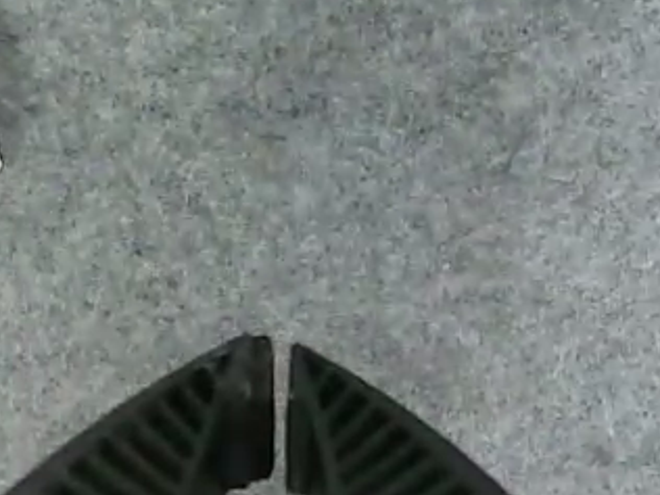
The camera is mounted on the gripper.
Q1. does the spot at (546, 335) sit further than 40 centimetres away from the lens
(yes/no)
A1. no

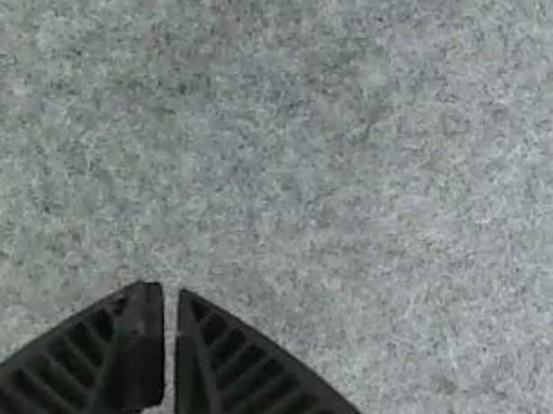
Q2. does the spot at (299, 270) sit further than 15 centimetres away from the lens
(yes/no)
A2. yes

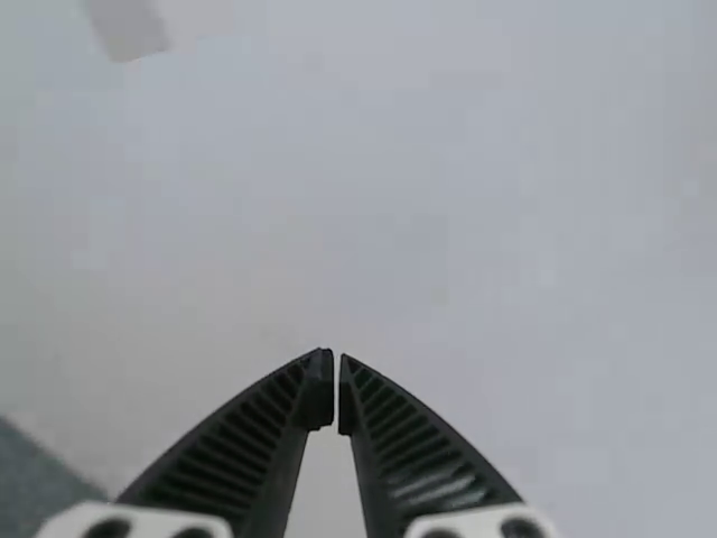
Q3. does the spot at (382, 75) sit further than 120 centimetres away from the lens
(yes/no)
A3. no

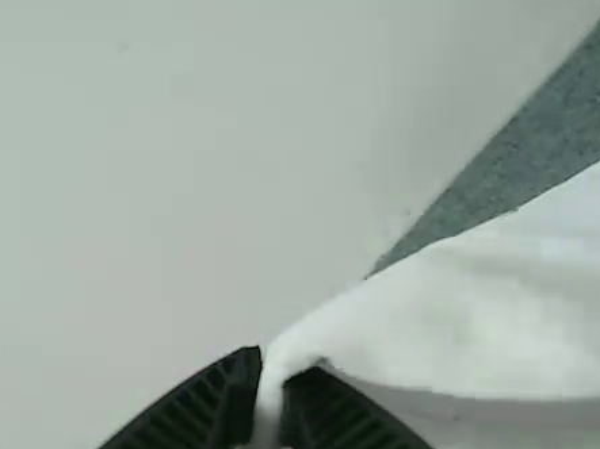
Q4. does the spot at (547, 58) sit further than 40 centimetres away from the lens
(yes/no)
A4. yes

